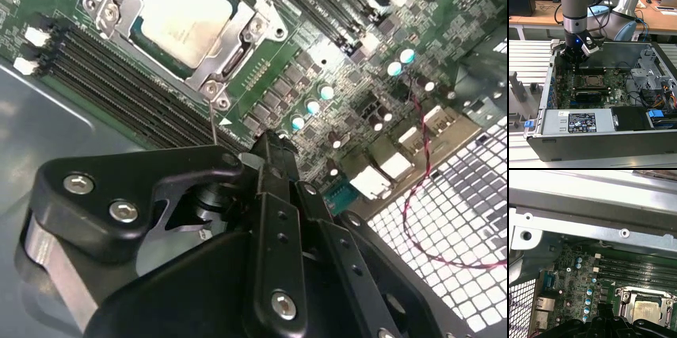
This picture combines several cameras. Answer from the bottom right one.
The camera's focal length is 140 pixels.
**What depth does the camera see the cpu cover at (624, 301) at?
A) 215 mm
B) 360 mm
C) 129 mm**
A)

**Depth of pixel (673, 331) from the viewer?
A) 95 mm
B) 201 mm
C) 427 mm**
A)

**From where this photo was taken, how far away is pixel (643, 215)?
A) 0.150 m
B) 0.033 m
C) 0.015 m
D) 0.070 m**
D)

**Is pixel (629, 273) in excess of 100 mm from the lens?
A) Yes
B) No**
A)

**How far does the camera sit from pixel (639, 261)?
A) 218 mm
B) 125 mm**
A)

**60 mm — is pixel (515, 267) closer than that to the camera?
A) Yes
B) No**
B)

